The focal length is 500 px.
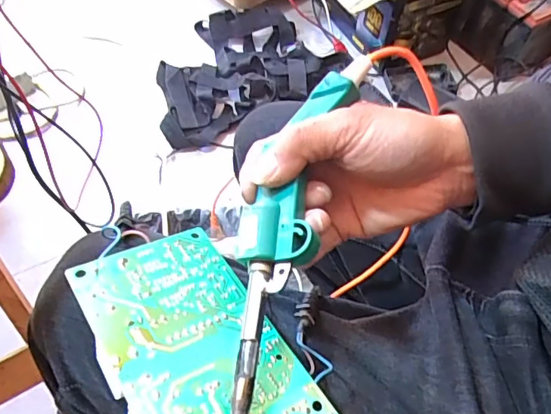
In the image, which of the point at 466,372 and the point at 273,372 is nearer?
the point at 273,372

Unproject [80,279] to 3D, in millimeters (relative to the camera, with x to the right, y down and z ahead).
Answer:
(-113, 42, 295)

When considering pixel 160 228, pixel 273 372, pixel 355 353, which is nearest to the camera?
pixel 273 372

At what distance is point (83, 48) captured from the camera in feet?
3.578

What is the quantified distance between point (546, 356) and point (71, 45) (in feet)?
3.461

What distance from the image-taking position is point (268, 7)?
115.8 cm

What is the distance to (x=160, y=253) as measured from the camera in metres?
0.322

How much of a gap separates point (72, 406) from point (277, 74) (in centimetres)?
85.4

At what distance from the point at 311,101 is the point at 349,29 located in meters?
0.974

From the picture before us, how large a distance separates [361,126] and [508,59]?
3.202ft

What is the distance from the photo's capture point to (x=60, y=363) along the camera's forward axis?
0.342 metres

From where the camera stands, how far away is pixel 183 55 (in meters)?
1.137

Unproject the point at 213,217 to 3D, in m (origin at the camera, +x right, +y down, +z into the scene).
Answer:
(-0.102, 0.018, 0.828)

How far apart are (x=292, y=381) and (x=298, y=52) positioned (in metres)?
0.952

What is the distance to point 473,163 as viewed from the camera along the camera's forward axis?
0.302 metres

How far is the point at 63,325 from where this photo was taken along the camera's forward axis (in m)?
0.340

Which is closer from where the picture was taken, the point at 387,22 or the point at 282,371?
the point at 282,371

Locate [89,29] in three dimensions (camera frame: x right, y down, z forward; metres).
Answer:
(-0.413, -0.393, 1.139)

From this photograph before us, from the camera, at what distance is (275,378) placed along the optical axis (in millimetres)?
274

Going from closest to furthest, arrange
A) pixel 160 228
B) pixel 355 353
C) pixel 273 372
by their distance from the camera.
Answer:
1. pixel 273 372
2. pixel 355 353
3. pixel 160 228

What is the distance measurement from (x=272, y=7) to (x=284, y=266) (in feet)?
3.297

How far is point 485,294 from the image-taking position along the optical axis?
378 mm

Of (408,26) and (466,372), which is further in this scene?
(408,26)
